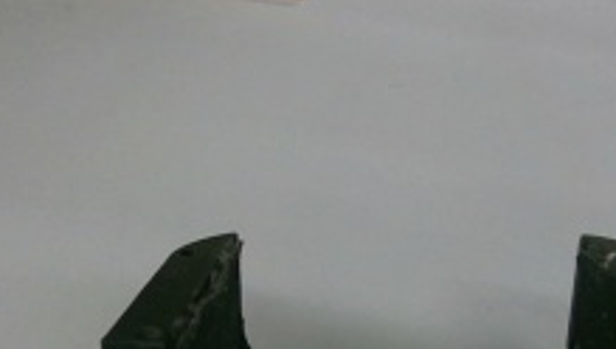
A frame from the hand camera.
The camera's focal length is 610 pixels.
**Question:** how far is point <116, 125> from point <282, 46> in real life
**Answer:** 54 mm.

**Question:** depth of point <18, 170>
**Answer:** 163 mm.

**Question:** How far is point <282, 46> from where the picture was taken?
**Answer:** 191 mm.

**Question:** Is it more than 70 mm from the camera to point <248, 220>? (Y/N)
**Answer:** Y.

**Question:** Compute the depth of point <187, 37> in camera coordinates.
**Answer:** 195 mm.

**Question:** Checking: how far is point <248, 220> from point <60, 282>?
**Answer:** 44 mm.

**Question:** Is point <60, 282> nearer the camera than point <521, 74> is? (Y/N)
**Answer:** Y.

